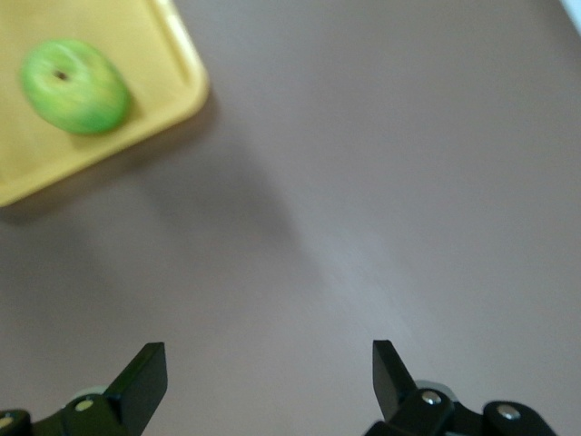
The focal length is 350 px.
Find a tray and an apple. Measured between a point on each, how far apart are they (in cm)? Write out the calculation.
Tray: at (142, 34), depth: about 36.2 cm
Apple: at (73, 86), depth: about 29.3 cm
Gap in the image plane: about 8.5 cm
Depth gap = 36.2 - 29.3 = 6.9 cm
Total distance = sqrt(gap in the image plane^2 + depth gap^2) = sqrt(8.5^2 + 6.9^2) = 10.9 cm
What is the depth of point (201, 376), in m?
0.360
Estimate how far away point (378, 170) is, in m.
0.363
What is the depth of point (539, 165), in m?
0.363
